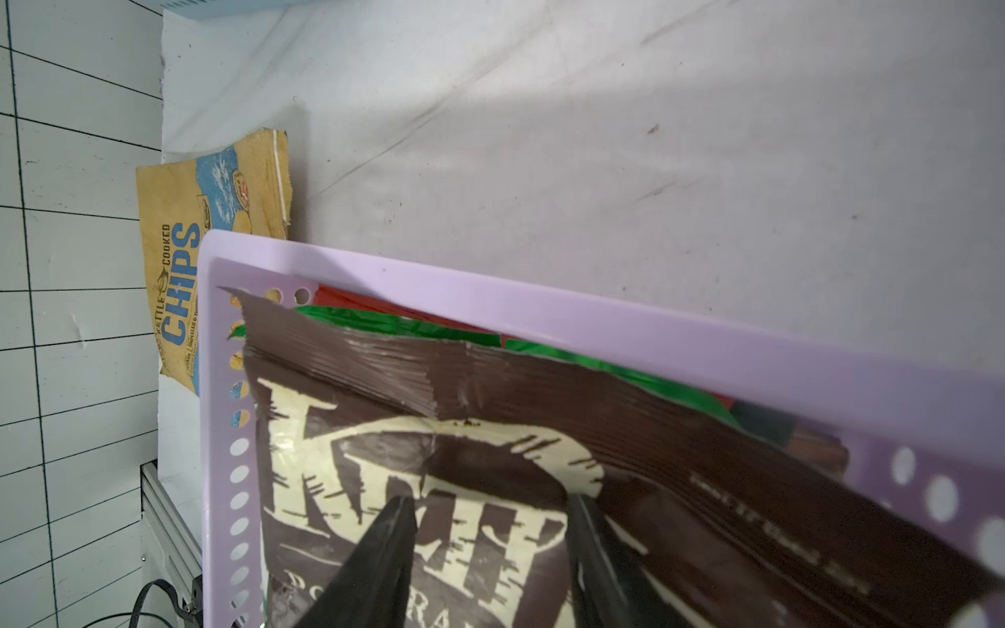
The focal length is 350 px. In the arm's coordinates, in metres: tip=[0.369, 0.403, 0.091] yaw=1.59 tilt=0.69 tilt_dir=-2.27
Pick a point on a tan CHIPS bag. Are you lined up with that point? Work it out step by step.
Tan CHIPS bag: pixel (228, 190)
Spot straight below the gripper: (491, 514)
Offset right in the image ≈ -0.271 m
Offset up in the image ≈ 0.133 m
Image right, in the arm's axes = (cos(yaw), sin(yaw)) = (cos(1.59), sin(1.59)) = (-0.019, 1.000)
Image up, in the arm's axes = (-sin(yaw), cos(yaw)) = (-1.000, -0.019)
Move = offset right · image right + offset up · image up = -0.271 · (-0.019, 1.000) + 0.133 · (-1.000, -0.019) = (-0.128, -0.274) m
Target = tip + move = (0.369, 0.403) + (-0.128, -0.274) = (0.241, 0.129) m
Distance to move = √((-0.128)² + (-0.274)²) = 0.302 m
Lined up (within 0.02 m)? 0.302 ≥ 0.02, so no
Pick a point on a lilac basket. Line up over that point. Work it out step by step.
Lilac basket: pixel (877, 391)
Spot straight below the gripper: (491, 514)
Offset right in the image ≈ 0.070 m
Offset up in the image ≈ 0.042 m
Image right, in the arm's axes = (cos(yaw), sin(yaw)) = (cos(1.59), sin(1.59)) = (-0.019, 1.000)
Image up, in the arm's axes = (-sin(yaw), cos(yaw)) = (-1.000, -0.019)
Move = offset right · image right + offset up · image up = 0.070 · (-0.019, 1.000) + 0.042 · (-1.000, -0.019) = (-0.043, 0.069) m
Target = tip + move = (0.369, 0.403) + (-0.043, 0.069) = (0.326, 0.472) m
Distance to move = √((-0.043)² + 0.069²) = 0.081 m
Lined up to begin with (within 0.02 m)? 0.081 ≥ 0.02, so no
